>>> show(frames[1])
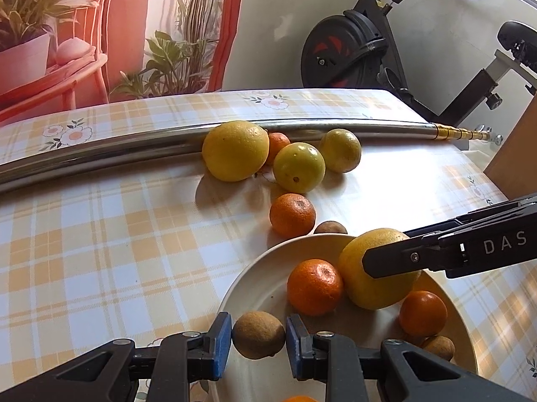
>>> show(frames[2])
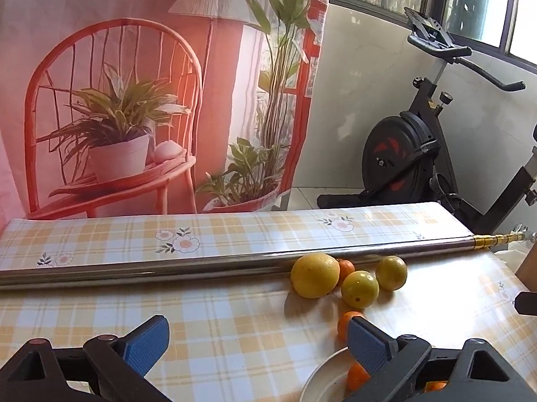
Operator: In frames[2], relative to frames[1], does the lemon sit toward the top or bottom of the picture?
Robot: bottom
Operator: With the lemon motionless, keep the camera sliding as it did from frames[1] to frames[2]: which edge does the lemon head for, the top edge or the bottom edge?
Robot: the bottom edge
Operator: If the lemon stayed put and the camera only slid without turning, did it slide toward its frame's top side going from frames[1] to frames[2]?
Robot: yes
